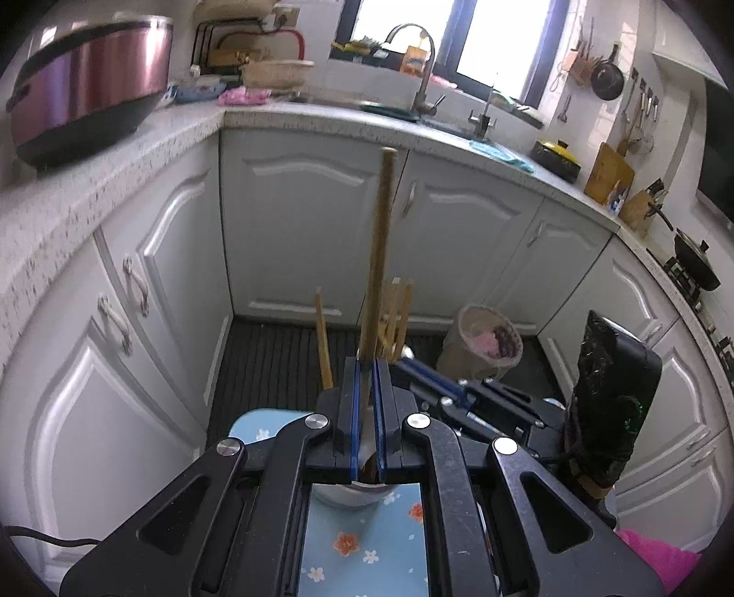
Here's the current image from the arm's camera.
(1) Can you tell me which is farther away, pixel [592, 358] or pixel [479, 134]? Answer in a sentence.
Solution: Between pixel [592, 358] and pixel [479, 134], the object deeper in the scene is pixel [479, 134].
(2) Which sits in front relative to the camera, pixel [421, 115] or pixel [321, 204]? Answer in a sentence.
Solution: Looking at pixel [421, 115] and pixel [321, 204], the camera sits closer to pixel [321, 204].
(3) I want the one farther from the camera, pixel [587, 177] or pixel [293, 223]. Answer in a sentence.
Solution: Of pixel [587, 177] and pixel [293, 223], the one with the larger depth is pixel [587, 177].
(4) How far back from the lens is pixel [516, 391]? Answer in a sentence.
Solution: The z-distance from the camera to pixel [516, 391] is 7.2 inches.
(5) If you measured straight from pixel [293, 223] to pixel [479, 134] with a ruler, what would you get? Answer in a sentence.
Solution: The distance from pixel [293, 223] to pixel [479, 134] is 32.9 inches.
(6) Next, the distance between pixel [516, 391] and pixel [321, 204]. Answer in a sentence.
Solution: distance from pixel [516, 391] to pixel [321, 204] is roughly 25.2 inches
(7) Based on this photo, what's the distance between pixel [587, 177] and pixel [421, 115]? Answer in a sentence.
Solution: Measured point to point, pixel [587, 177] and pixel [421, 115] are 32.7 inches apart.
